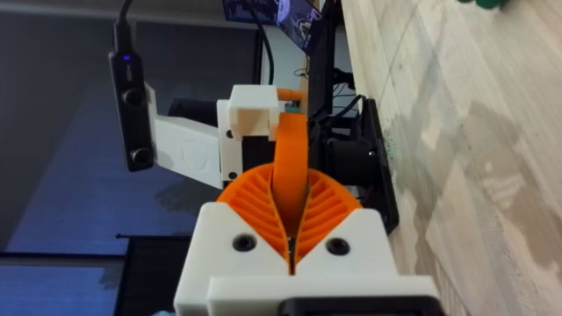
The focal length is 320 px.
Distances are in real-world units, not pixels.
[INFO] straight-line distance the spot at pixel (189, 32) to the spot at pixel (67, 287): 2.15 meters
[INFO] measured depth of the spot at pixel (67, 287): 1.96 meters
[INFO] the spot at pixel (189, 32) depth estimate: 2.85 meters
